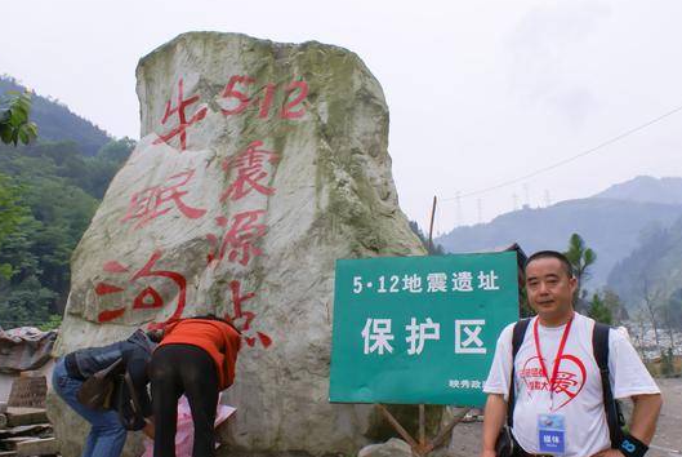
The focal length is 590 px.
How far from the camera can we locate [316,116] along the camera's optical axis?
5.95 m

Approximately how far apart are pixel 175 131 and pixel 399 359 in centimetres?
418

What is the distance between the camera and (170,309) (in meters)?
5.48

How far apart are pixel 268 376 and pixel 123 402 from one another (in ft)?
3.82

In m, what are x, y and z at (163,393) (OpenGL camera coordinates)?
(-1.15, -1.06, -3.77)

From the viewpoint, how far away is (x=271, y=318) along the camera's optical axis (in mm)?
5032

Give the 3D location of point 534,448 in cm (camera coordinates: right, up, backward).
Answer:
(77, -87, -229)

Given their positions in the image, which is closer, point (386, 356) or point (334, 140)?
point (386, 356)

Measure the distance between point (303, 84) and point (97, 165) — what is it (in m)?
62.7

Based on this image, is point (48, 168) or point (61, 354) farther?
point (48, 168)

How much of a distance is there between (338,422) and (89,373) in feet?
6.23

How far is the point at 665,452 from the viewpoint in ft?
26.8

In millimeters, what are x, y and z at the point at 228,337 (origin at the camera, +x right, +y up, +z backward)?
(-790, -769, -4121)

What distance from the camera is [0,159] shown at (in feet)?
178

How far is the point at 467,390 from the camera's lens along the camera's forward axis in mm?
3630

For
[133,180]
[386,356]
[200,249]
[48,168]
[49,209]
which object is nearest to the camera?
[386,356]

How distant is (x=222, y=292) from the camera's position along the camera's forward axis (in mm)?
5335

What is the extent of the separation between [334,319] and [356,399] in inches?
23.2

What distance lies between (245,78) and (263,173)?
1.37 m

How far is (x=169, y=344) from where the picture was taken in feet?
12.5

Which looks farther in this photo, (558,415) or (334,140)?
(334,140)

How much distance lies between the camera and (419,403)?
12.3ft

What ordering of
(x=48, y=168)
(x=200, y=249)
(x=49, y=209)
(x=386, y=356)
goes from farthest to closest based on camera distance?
(x=48, y=168), (x=49, y=209), (x=200, y=249), (x=386, y=356)
